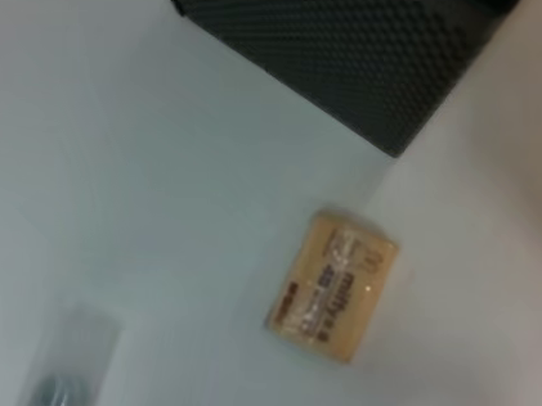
- real distance the spot at (x=198, y=114) to the spot at (x=188, y=198) (millimetres): 22
- the spot at (x=71, y=161) camera depth (millimetres): 204
- the spot at (x=219, y=287) z distance from camera (millimetres): 198
- the spot at (x=156, y=105) depth (millimetres): 205
- viewer distance to the spot at (x=188, y=198) (millimetres): 201
- the spot at (x=219, y=287) to the spot at (x=368, y=70) dist (millimetres): 77
